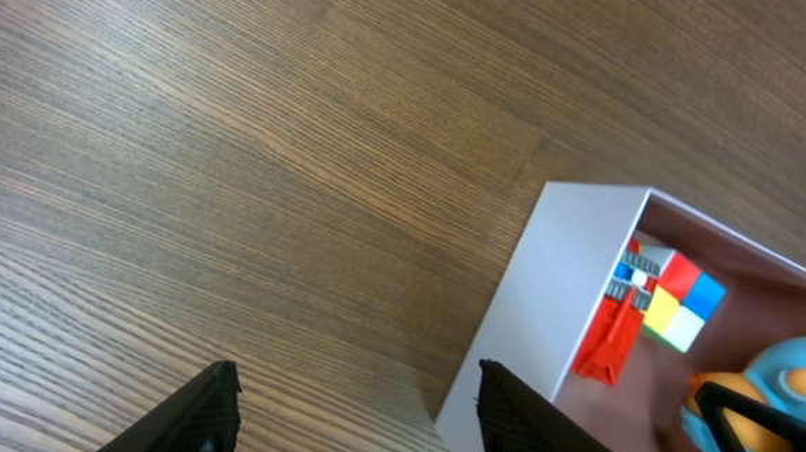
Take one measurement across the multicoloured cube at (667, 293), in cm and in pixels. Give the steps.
Physical span ≈ 5.1 cm
Endpoints: (644, 327), (690, 261)
Span in the image = √((690 − 644)² + (327 − 261)²) = 80 px
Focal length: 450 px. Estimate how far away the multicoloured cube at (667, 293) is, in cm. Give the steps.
Distance from the camera = focal length × physical span ÷ span in the image = 450 × 5.1 ÷ 80 = 28.7 cm
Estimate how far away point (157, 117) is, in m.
0.26
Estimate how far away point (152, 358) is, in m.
0.28
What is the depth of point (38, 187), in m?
0.26
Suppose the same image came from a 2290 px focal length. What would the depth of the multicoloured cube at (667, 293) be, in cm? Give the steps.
Distance from the camera = focal length × physical span ÷ span in the image = 2290 × 5.1 ÷ 80 = 146.0 cm
